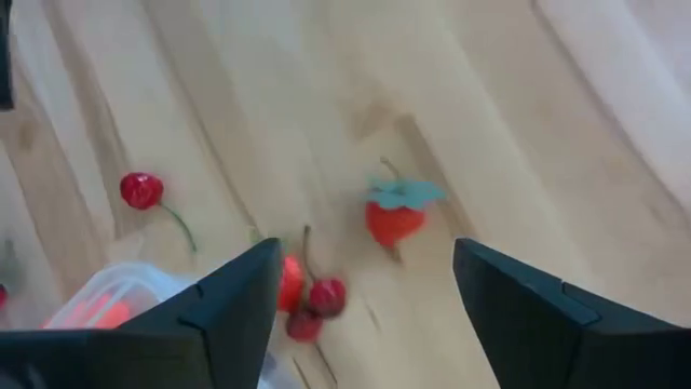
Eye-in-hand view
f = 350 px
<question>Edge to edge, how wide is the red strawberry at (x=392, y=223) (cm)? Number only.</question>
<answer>2.9</answer>
